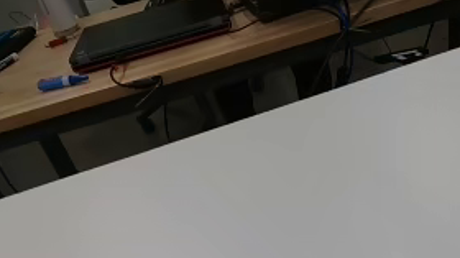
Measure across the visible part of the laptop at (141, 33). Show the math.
Actual size ≈ 35.9 cm
Endpoints: (71, 54), (225, 10)
Size in the image = √((225 − 71)² + (54 − 10)²) = 160 px
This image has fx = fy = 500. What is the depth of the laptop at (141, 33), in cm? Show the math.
Distance = focal length × actual size / size in the image = 500 × 35.9 / 160 = 112.2 cm
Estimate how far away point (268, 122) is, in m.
0.53
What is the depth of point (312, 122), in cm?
51.3
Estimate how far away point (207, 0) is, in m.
1.21
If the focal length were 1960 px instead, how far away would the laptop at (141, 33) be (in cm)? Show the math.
Distance = focal length × actual size / size in the image = 1960 × 35.9 / 160 = 439.8 cm
